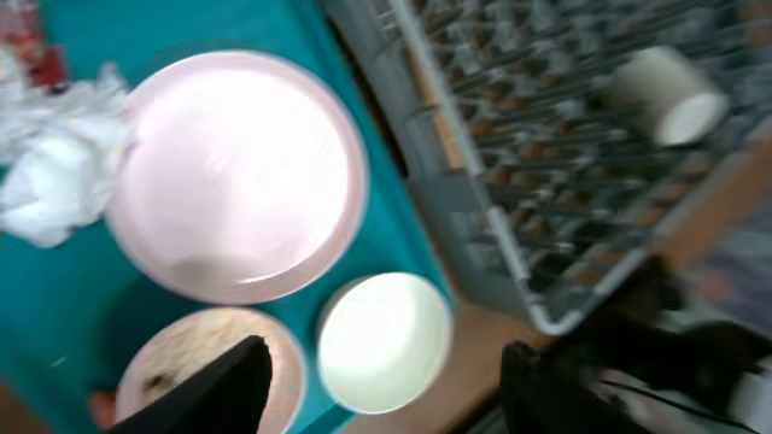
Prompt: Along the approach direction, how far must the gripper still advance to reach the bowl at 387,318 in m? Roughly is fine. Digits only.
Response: 0.20

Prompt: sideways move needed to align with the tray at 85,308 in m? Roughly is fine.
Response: left: 0.21

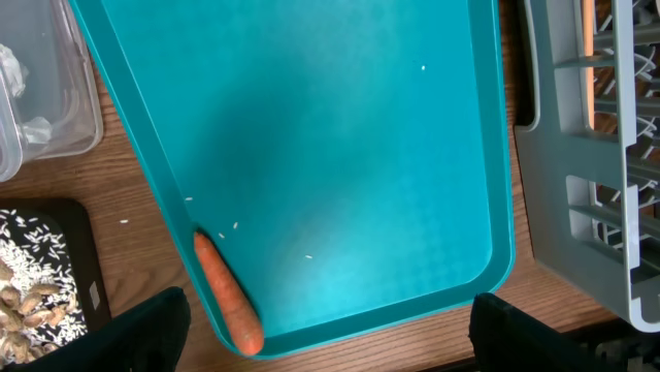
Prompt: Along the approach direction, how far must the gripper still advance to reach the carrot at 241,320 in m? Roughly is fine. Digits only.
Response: 0.15

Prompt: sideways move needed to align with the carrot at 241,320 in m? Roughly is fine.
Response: left: 0.08

